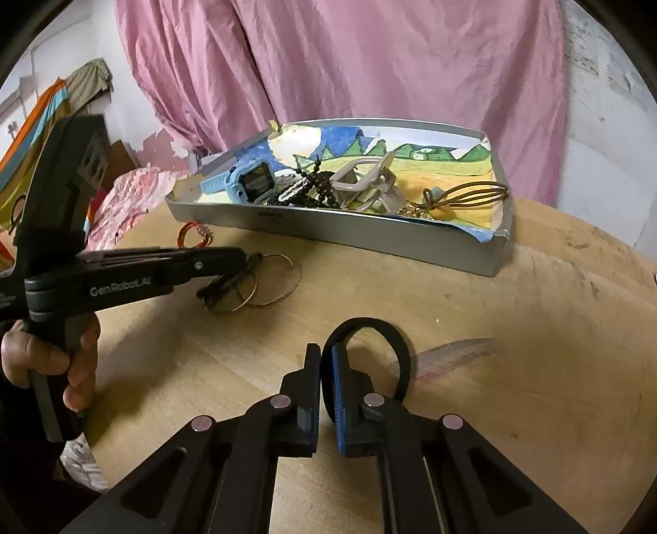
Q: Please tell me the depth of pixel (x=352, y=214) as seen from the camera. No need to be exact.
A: 15 cm
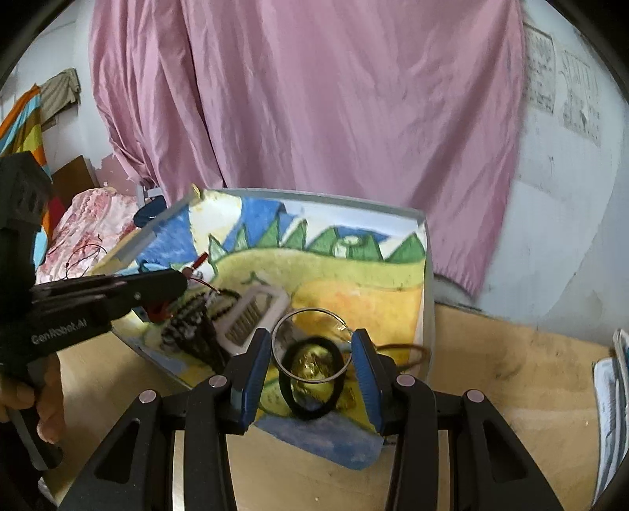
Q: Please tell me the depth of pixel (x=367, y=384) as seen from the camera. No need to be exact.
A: 9 cm
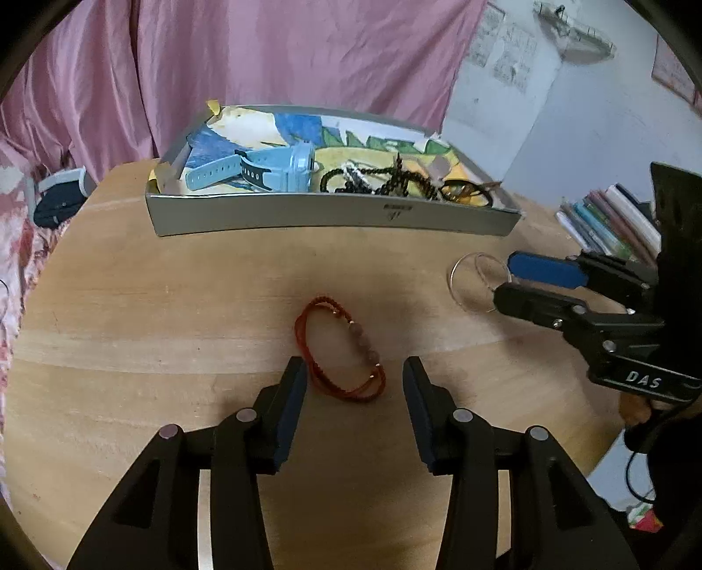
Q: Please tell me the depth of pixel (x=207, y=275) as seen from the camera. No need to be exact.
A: 15 cm
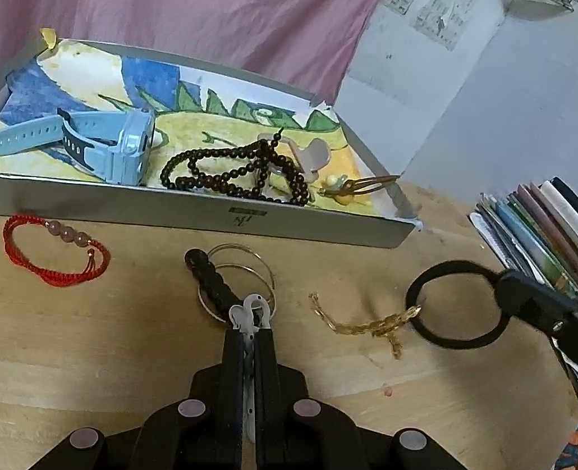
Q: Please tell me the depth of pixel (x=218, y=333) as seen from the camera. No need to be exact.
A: 17 cm
